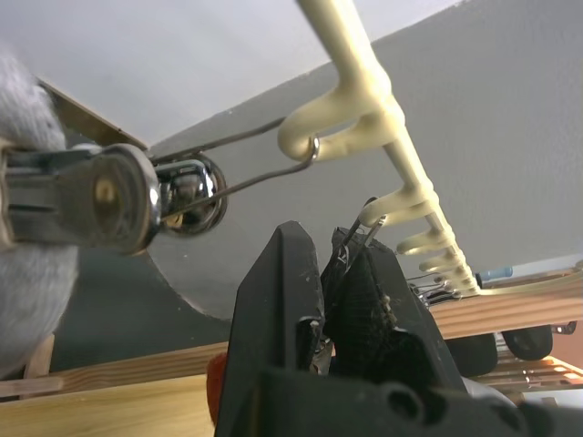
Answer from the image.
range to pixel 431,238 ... 12.7 centimeters
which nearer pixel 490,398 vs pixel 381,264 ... Pixel 490,398
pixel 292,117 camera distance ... 6.5 centimeters
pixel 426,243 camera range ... 12.0 centimeters
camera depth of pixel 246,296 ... 7.3 centimeters
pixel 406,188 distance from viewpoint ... 8.4 centimeters
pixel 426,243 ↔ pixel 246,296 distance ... 7.2 centimeters
